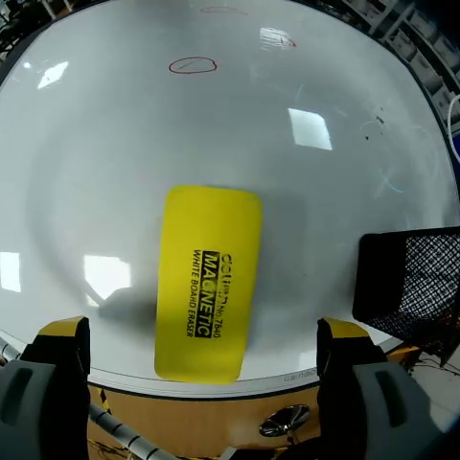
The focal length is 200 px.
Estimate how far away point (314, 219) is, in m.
0.13
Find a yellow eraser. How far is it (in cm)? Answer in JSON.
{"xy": [210, 244], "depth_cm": 9.9}
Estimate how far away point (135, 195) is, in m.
0.13
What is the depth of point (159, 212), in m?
0.12
